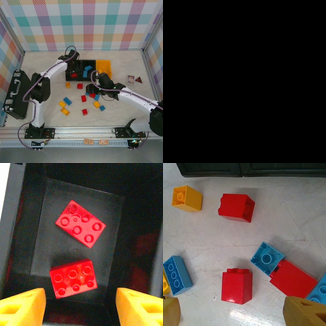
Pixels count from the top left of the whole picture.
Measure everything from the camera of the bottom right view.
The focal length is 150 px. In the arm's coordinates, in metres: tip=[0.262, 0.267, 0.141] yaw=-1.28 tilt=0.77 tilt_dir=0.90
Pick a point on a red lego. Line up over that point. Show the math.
Red lego: pixel (237, 286)
Spot straight below the gripper: (277, 286)
Error right in the picture ≈ -0.045 m
Error up in the picture ≈ 0.001 m
Picture right, in the arm's axes = (cos(yaw), sin(yaw)) = (cos(-1.28), sin(-1.28)) = (0.287, -0.958)
Picture up, in the arm's axes = (-sin(yaw), cos(yaw)) = (0.958, 0.287)
Move = error right * picture right + error up * picture up = -0.045 * (0.287, -0.958) + 0.001 * (0.958, 0.287) = (-0.012, 0.043) m
Goal = tip + move = (0.262, 0.267) + (-0.012, 0.043) = (0.250, 0.310) m
Length of the move = sqrt((-0.012)^2 + 0.043^2) = 0.045 m
Lined up to begin with (within 0.02 m)? 0.045 >= 0.02, so no
